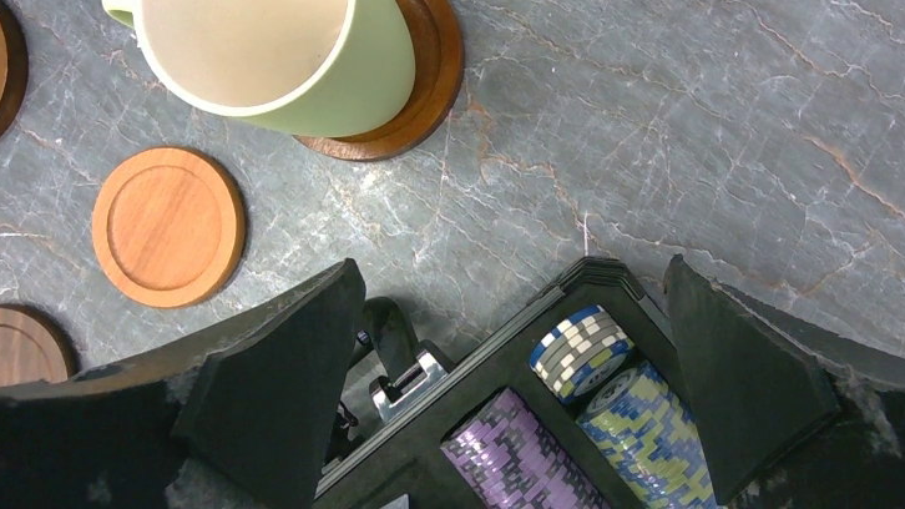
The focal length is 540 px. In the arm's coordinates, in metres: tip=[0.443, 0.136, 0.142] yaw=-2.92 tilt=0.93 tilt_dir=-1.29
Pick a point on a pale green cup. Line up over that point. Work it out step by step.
Pale green cup: at (258, 6)
Spot straight below the gripper: (536, 254)
Error right in the image ≈ -0.116 m
Error up in the image ≈ 0.108 m
Image right, in the arm's axes = (cos(yaw), sin(yaw)) = (cos(-2.92), sin(-2.92)) = (-0.976, -0.220)
Image up, in the arm's axes = (-sin(yaw), cos(yaw)) = (0.220, -0.976)
Move = error right · image right + error up · image up = -0.116 · (-0.976, -0.220) + 0.108 · (0.220, -0.976) = (0.137, -0.080) m
Goal = tip + move = (0.443, 0.136) + (0.137, -0.080) = (0.580, 0.056) m
Length of the move = √(0.137² + (-0.080)²) = 0.159 m
Lined up to begin with (within 0.02 m)? 0.159 ≥ 0.02, so no
